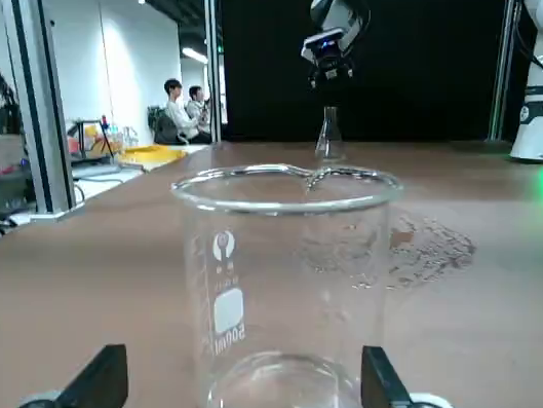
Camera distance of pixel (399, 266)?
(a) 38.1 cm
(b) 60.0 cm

a

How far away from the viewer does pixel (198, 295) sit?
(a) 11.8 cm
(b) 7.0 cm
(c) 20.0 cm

c

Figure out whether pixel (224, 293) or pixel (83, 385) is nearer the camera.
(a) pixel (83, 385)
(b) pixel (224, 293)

a

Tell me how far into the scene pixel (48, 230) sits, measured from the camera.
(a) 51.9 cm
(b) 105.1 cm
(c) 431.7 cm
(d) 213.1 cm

a

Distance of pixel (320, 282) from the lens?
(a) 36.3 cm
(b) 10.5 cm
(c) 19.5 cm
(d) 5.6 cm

c

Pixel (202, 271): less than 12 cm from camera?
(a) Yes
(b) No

b

